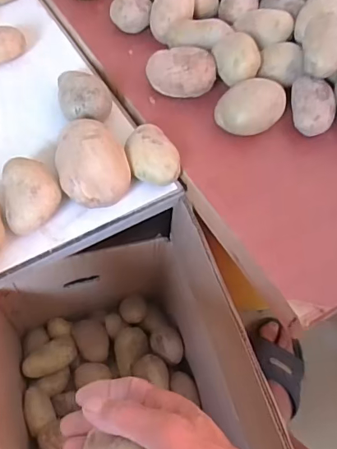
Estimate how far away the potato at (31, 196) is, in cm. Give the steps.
Edges: (22, 157), (22, 235)
Actual size ≈ 8.1 cm
Size in pixels = 235 − 157 = 78 px
Focal length ≈ 460 px
Distance = focal length × actual size / size in pixels = 460 × 8.1 / 78 = 47.8 cm
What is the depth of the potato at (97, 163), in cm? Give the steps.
Edges: (91, 119), (91, 207)
Actual size ≈ 9.3 cm
Size in pixels = 207 − 119 = 88 px
Distance = focal length × actual size / size in pixels = 460 × 9.3 / 88 = 48.6 cm
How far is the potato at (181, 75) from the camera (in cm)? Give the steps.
Edges: (145, 72), (216, 72)
Actual size ≈ 8.3 cm
Size in pixels = 216 − 145 = 71 px
Distance = focal length × actual size / size in pixels = 460 × 8.3 / 71 = 53.8 cm
